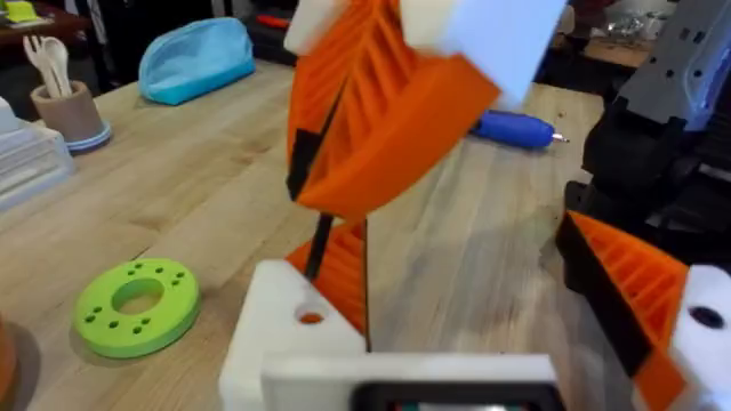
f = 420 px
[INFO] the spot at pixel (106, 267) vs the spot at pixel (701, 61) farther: spot at pixel (106, 267)
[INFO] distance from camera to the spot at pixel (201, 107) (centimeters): 64.4
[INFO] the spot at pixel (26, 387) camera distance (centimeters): 28.2
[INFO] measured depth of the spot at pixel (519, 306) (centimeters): 37.5
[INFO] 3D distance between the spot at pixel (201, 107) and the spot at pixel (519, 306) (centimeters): 53.4
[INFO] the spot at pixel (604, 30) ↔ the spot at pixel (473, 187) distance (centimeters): 175.7
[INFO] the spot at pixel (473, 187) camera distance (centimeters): 52.4
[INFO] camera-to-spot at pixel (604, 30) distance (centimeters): 181.6
